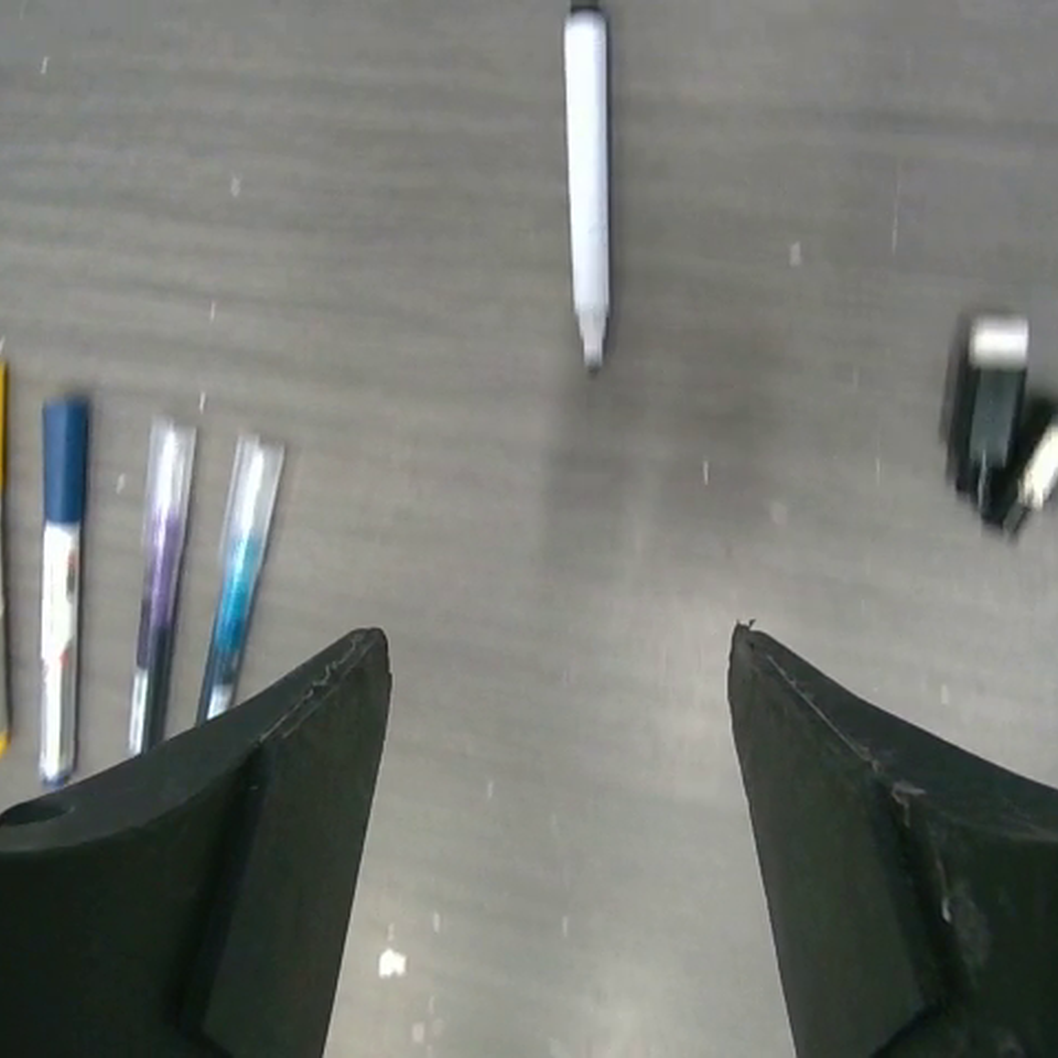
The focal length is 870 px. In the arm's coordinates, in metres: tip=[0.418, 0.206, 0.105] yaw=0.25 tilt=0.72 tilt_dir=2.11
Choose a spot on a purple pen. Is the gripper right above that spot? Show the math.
Purple pen: at (170, 441)
Going straight down, the gripper lands at: (638, 542)
Error right in the image ≈ -0.141 m
Error up in the image ≈ 0.026 m
Image right, in the arm's axes = (cos(yaw), sin(yaw)) = (cos(0.25), sin(0.25)) = (0.969, 0.247)
Image up, in the arm's axes = (-sin(yaw), cos(yaw)) = (-0.247, 0.969)
Move = error right · image right + error up · image up = -0.141 · (0.969, 0.247) + 0.026 · (-0.247, 0.969) = (-0.143, -0.010) m
Target = tip + move = (0.418, 0.206) + (-0.143, -0.010) = (0.275, 0.196) m
Distance to move = √((-0.143)² + (-0.010)²) = 0.143 m
Lined up (within 0.02 m)? 0.143 ≥ 0.02, so no
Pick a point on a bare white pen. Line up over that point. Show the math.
Bare white pen: at (591, 115)
Going straight down, the gripper lands at: (638, 542)
Error right in the image ≈ -0.010 m
Error up in the image ≈ 0.106 m
Image right, in the arm's axes = (cos(yaw), sin(yaw)) = (cos(0.25), sin(0.25)) = (0.969, 0.247)
Image up, in the arm's axes = (-sin(yaw), cos(yaw)) = (-0.247, 0.969)
Move = error right · image right + error up · image up = -0.010 · (0.969, 0.247) + 0.106 · (-0.247, 0.969) = (-0.036, 0.100) m
Target = tip + move = (0.418, 0.206) + (-0.036, 0.100) = (0.382, 0.306) m
Distance to move = √((-0.036)² + 0.100²) = 0.106 m
Lined up already (within 0.02 m)? 0.106 ≥ 0.02, so no
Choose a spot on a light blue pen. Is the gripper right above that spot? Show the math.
Light blue pen: at (258, 461)
Going straight down, the gripper lands at: (638, 542)
Error right in the image ≈ -0.114 m
Error up in the image ≈ 0.020 m
Image right, in the arm's axes = (cos(yaw), sin(yaw)) = (cos(0.25), sin(0.25)) = (0.969, 0.247)
Image up, in the arm's axes = (-sin(yaw), cos(yaw)) = (-0.247, 0.969)
Move = error right · image right + error up · image up = -0.114 · (0.969, 0.247) + 0.020 · (-0.247, 0.969) = (-0.115, -0.009) m
Target = tip + move = (0.418, 0.206) + (-0.115, -0.009) = (0.303, 0.197) m
Distance to move = √((-0.115)² + (-0.009)²) = 0.115 m
Lined up (within 0.02 m)? 0.115 ≥ 0.02, so no
